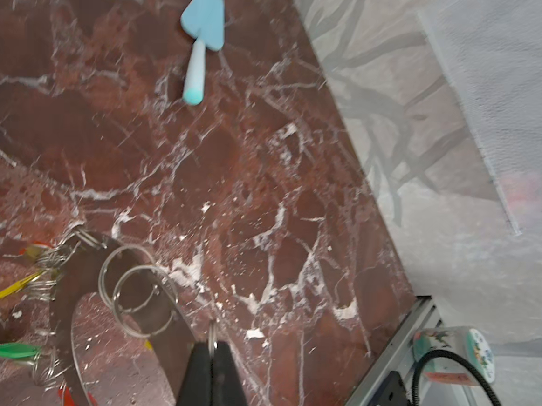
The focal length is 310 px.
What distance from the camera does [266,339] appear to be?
0.414 metres

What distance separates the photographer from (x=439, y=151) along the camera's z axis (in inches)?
25.87

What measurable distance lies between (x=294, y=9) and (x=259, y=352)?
2.017 ft

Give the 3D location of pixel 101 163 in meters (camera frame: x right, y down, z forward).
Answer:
(-0.182, -0.040, 0.308)

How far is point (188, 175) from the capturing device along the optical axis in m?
0.383

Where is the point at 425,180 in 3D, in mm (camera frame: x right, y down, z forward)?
(294, -44, 685)

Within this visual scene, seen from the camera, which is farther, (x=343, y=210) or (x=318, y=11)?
(x=318, y=11)

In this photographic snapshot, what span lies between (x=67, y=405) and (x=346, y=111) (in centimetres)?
69.1

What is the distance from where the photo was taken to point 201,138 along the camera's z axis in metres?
0.411

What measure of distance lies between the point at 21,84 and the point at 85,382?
272 millimetres

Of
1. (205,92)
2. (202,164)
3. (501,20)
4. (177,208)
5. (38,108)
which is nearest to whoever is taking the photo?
(38,108)

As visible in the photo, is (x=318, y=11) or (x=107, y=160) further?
(x=318, y=11)

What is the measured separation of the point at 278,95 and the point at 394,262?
38.3 cm

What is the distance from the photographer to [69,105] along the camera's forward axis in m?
0.295

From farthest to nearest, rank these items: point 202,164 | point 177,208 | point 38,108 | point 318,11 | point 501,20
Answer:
point 318,11
point 501,20
point 202,164
point 177,208
point 38,108

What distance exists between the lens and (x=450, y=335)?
0.613 m

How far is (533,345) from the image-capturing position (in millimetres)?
661

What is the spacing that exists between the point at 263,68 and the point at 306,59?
144 millimetres

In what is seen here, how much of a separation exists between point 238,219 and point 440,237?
462mm

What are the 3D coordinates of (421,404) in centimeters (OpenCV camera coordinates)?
(24.6, 31.8, 61.3)

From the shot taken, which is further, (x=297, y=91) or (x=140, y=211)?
(x=297, y=91)

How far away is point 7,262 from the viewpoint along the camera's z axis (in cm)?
23.4

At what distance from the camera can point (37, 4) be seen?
292mm
